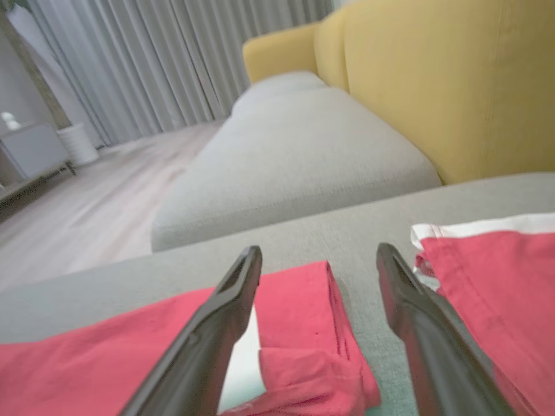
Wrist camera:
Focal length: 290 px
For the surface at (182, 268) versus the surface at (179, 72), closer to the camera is the surface at (182, 268).
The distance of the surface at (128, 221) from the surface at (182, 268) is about 4.4 feet.
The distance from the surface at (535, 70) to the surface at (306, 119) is 1.7 feet.
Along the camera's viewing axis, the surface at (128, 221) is 4.9 feet out.
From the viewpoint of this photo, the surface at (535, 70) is 1.1 feet away.
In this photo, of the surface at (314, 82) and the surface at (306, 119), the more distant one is the surface at (314, 82).
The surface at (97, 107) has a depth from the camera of 11.3 feet.
